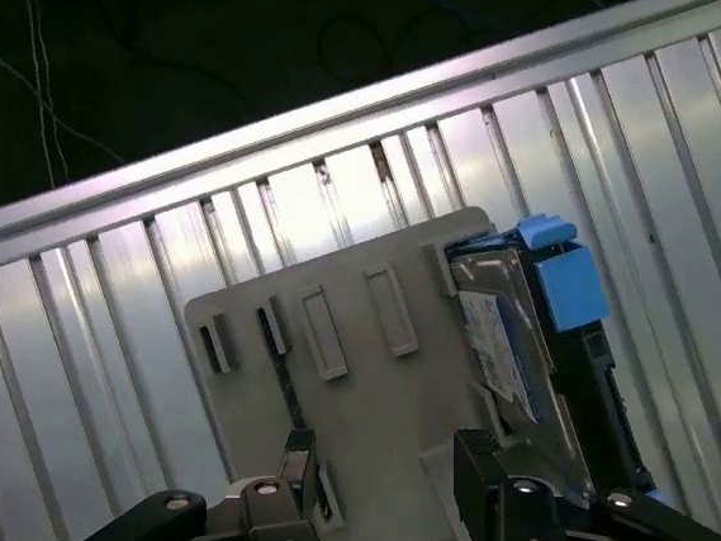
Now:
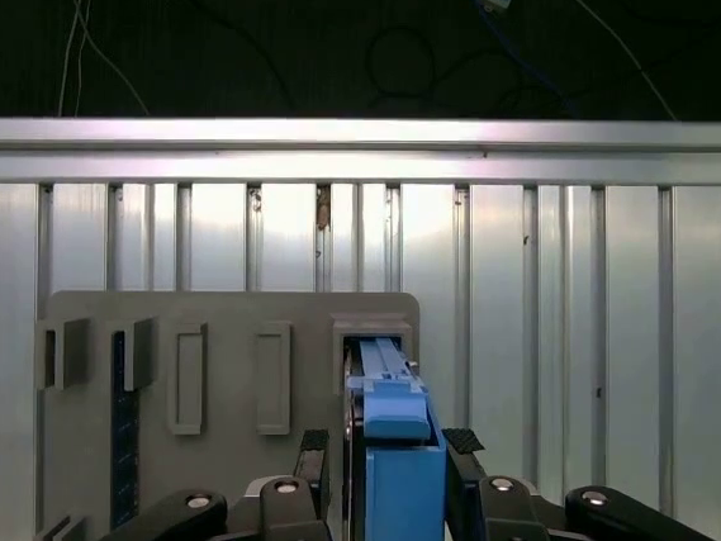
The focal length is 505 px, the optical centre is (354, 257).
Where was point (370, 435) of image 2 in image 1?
[536, 247]
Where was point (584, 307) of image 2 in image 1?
[617, 171]
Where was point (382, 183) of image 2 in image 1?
[421, 125]
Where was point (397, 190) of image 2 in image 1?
[434, 129]
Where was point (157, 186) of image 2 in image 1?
[240, 189]
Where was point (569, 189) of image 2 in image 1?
[572, 80]
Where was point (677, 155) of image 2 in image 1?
[649, 24]
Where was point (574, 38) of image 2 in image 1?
out of view
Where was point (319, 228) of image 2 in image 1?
[382, 180]
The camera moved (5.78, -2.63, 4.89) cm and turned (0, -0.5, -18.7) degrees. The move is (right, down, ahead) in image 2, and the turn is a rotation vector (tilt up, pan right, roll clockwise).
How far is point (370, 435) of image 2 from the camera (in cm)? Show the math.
In image 1: (536, 247)
Lens distortion: small
With the camera's turn undone = (536, 247) rotated by (0, 0.5, 18.7) degrees = (534, 307)
Parallax in x = 534 - 370 = 164 px
Pixels from centre = 534 - 354 = 180 px
Depth = (focal length * move right - pixels from centre * move ahead) / parallax = (505 * 5.78 - 180 * 4.89) / 164 = (2918.9 - 880.2) / 164 = 2038.7 / 164 = 12.4 cm
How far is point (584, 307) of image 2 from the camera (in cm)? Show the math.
In image 1: (617, 171)
Lens distortion: small
With the camera's turn undone = (617, 171) rotated by (0, 0.5, 18.7) degrees = (636, 261)
Parallax in x = 636 - 584 = 52 px
Pixels from centre = 636 - 354 = 282 px
Depth = (focal length * move right - pixels from centre * move ahead) / parallax = (505 * 5.78 - 282 * 4.89) / 52 = (2918.9 - 1378.98) / 52 = 1539.92 / 52 = 29.6 cm
